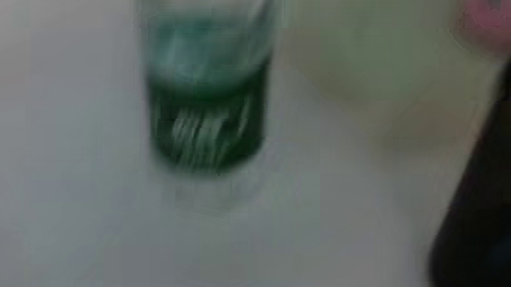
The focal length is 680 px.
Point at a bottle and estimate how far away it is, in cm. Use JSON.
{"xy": [206, 7], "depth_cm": 26.9}
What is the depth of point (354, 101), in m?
0.397
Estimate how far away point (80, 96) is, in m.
0.414
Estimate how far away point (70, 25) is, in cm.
45.3
